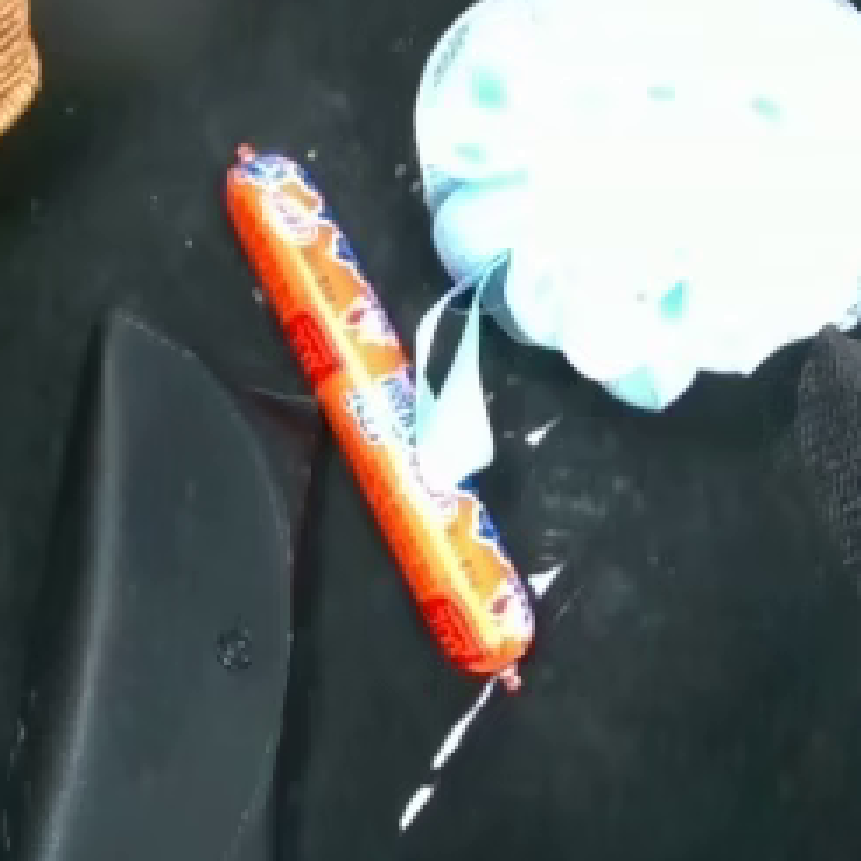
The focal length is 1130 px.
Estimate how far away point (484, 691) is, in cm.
31.6
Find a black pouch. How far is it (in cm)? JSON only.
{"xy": [155, 673], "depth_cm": 26.8}
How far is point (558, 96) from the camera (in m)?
0.298
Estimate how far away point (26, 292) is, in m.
0.334
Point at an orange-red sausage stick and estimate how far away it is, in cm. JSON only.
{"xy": [376, 449], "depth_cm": 31.2}
